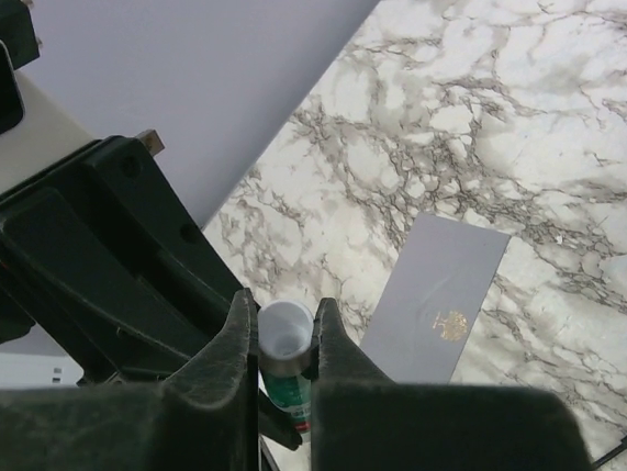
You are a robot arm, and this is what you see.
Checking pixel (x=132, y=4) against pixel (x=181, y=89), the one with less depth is pixel (x=132, y=4).
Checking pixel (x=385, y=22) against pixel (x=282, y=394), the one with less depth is pixel (x=282, y=394).
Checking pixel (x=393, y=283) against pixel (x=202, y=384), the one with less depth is pixel (x=202, y=384).
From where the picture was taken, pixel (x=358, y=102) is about 25 in away.
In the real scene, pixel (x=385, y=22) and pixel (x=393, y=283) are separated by 17 in, point to point.
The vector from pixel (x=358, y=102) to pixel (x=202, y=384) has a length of 24 in.
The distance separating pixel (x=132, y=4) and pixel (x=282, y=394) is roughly 24 in.
